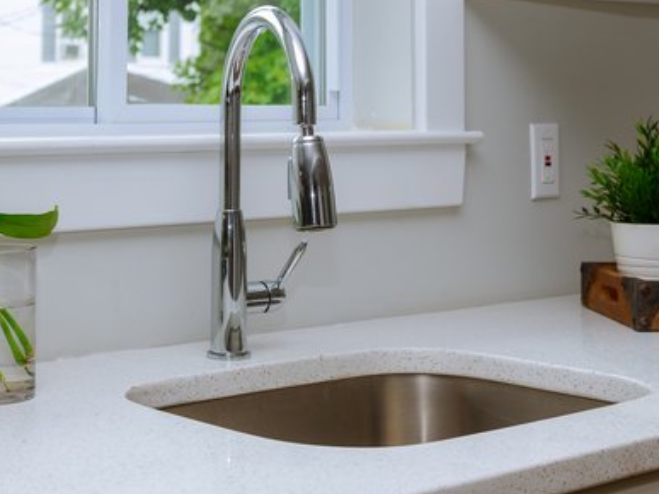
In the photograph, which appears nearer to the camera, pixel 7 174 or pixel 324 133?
pixel 7 174

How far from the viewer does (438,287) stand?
6.21 feet

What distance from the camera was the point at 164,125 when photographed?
172cm

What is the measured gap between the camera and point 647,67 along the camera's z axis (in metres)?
2.17

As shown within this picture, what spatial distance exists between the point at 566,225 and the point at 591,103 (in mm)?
210

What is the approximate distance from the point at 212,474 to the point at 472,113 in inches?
40.7

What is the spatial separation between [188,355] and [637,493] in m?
0.60

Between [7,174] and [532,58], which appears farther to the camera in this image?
[532,58]

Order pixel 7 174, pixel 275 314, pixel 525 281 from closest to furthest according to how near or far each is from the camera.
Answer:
1. pixel 7 174
2. pixel 275 314
3. pixel 525 281

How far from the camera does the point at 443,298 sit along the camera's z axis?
6.24 feet

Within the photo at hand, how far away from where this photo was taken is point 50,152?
4.77 ft

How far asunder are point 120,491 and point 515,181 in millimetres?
1154

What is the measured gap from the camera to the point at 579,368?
1.44 m

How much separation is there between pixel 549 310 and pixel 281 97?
661 mm

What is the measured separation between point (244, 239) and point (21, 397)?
0.34 meters

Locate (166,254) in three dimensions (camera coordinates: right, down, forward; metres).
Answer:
(-0.21, 0.01, 1.59)

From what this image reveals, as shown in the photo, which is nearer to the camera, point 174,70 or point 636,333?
point 636,333

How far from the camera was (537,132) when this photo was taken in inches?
78.8

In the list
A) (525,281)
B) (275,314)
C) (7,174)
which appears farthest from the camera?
(525,281)

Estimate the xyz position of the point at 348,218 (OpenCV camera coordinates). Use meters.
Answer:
(0.03, -0.04, 1.78)

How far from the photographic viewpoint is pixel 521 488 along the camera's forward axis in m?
1.03

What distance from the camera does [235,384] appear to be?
1450mm

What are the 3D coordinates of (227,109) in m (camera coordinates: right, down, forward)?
(-0.12, -0.16, 1.48)
